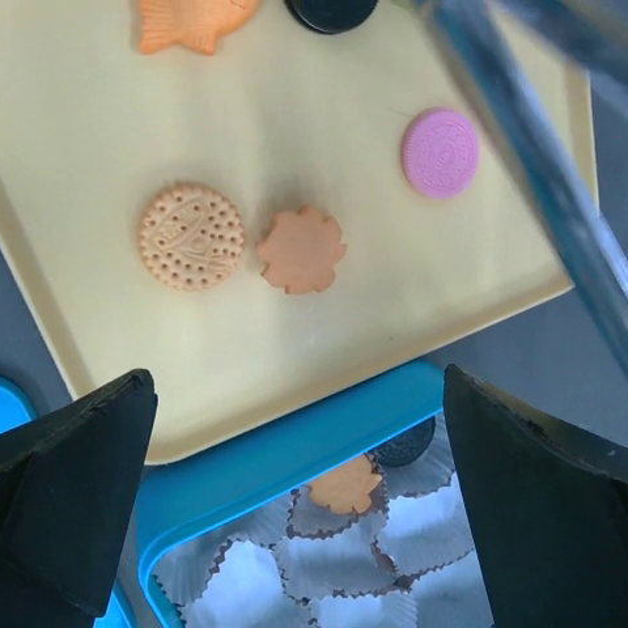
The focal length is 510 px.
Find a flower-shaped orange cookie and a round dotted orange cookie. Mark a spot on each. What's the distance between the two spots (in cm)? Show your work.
Flower-shaped orange cookie: pixel (301, 247), depth ≈ 24.6 cm
Round dotted orange cookie: pixel (191, 236), depth ≈ 23.1 cm
Difference in the image plane ≈ 5.0 cm
Depth difference = 24.6 − 23.1 = 1.5 cm
Total distance = √(difference in the image plane² + depth difference²) = √(5.0² + 1.5²) = 5.2 cm
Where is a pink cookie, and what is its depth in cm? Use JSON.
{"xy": [441, 153], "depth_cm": 26.6}
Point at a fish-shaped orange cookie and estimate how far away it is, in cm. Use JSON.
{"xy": [195, 20], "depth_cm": 20.9}
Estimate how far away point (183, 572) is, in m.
0.255
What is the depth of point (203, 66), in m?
0.225
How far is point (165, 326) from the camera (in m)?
0.247
